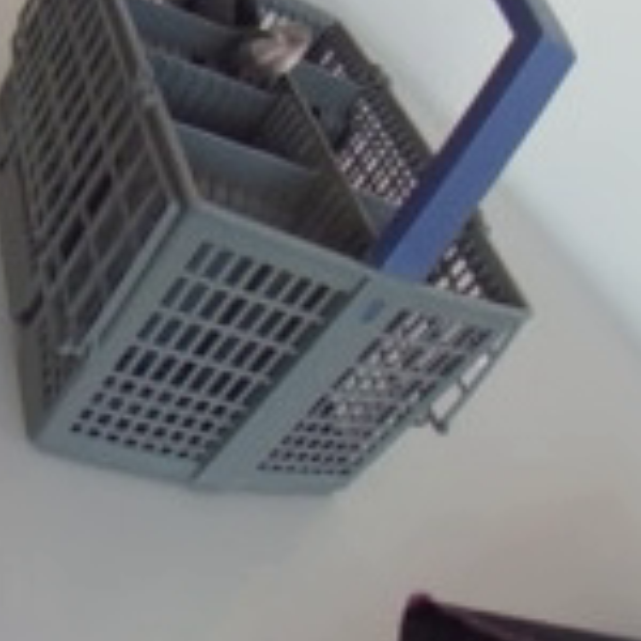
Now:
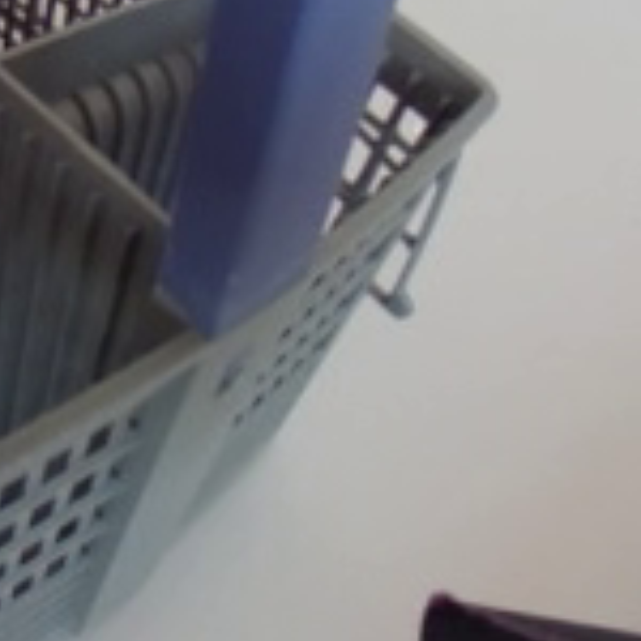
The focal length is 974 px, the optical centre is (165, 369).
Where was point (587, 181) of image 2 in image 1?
[552, 406]
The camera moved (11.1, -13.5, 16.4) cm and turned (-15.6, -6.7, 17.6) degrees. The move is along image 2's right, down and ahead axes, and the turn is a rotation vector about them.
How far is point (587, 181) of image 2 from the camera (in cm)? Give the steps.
Same point in image 1: (552, 406)
Lens distortion: too large to triangulate
Depth ≈ 35.4 cm
